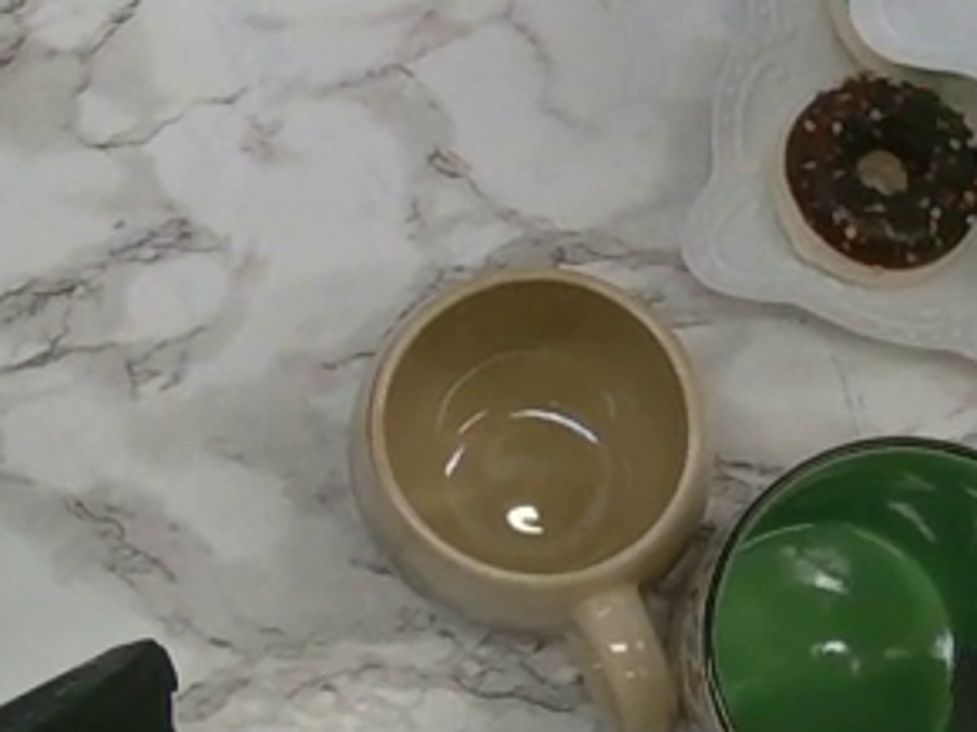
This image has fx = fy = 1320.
(1) For a viewer looking at a mirror reflection of this photo, which item sits on the right-hand side, the green-inside mug at pixel (894,552) or the beige mug at pixel (528,458)?
Solution: The beige mug.
(2) Poking the green-inside mug at pixel (894,552) so it moves toward the image's vertical centre line: right or left side?
Solution: Right.
